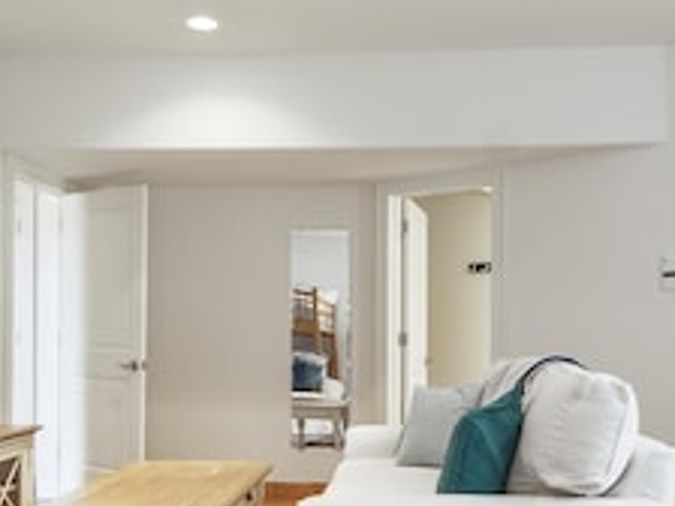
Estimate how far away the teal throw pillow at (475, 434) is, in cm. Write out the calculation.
Opposite edges: (515, 385), (489, 495)
Actual size ≈ 31.4 cm
Apparent size = √((515 - 489)² + (495 - 385)²) = 113 px
Focal length ≈ 800 px
Depth = focal length · actual size / apparent size = 800 · 31.4 / 113 = 222.3 cm
